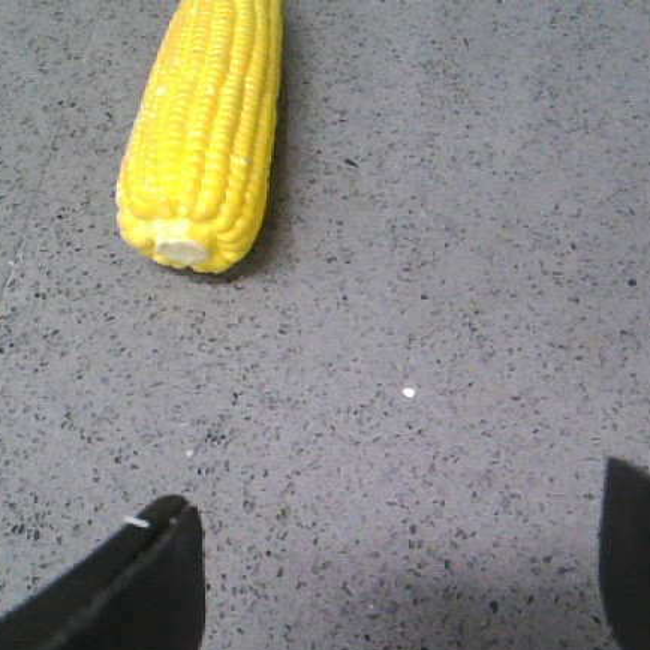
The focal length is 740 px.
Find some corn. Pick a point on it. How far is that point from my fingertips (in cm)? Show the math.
Where the fingertips would meet: pixel (411, 544), depth ~ 11.7 cm
Corn: pixel (195, 168), depth ~ 24.9 cm
Forward = object depth - fingertip depth = 24.9 - 11.7 = 13.2 cm
Right of the fingertips ~ -6.9 cm
Down from the fingertips ~ -9.0 cm
Total distance = sqrt(forward**2 + right**2 + down**2) = sqrt(13.2**2 + (-6.9)**2 + (-9.0)**2) = 17.4 cm
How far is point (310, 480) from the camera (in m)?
0.241
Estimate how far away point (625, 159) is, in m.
0.326
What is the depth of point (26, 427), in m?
0.244
